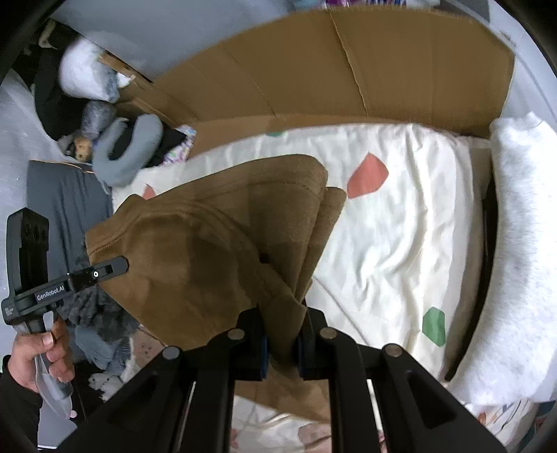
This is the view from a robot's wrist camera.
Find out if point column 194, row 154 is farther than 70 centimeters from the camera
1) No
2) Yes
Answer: 1
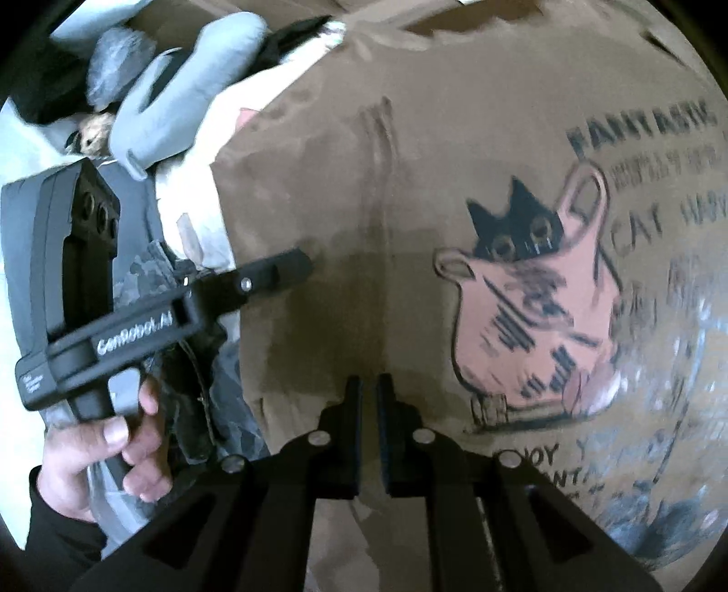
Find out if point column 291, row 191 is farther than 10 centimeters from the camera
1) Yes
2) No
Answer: 1
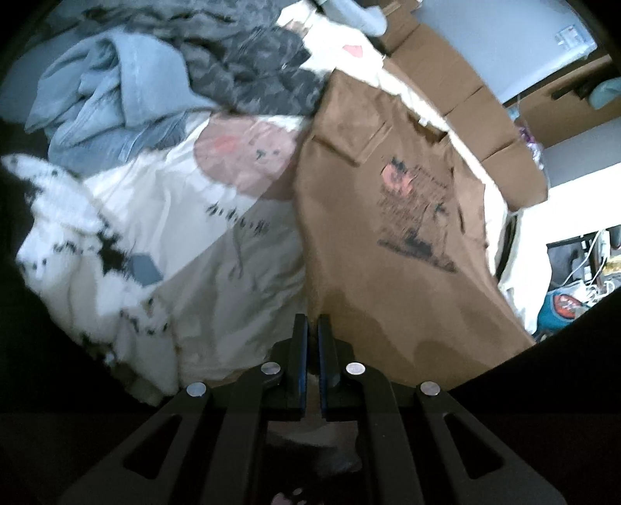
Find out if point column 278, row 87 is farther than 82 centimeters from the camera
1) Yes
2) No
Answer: 2
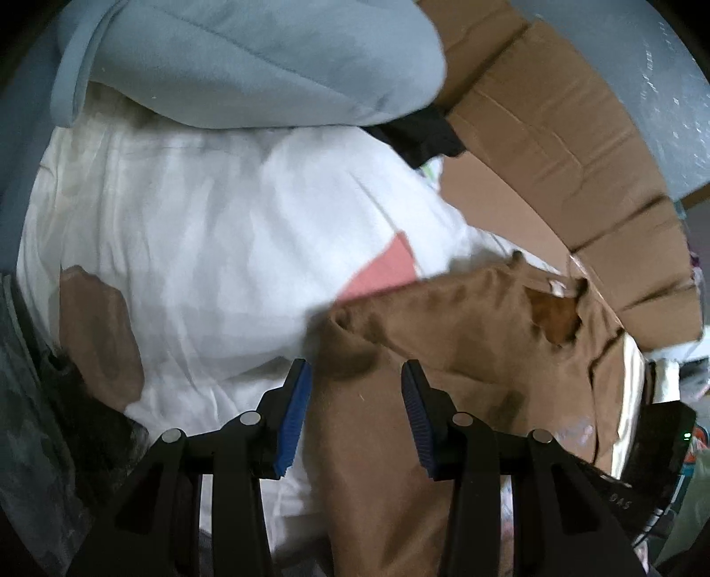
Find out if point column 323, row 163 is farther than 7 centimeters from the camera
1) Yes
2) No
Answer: 1
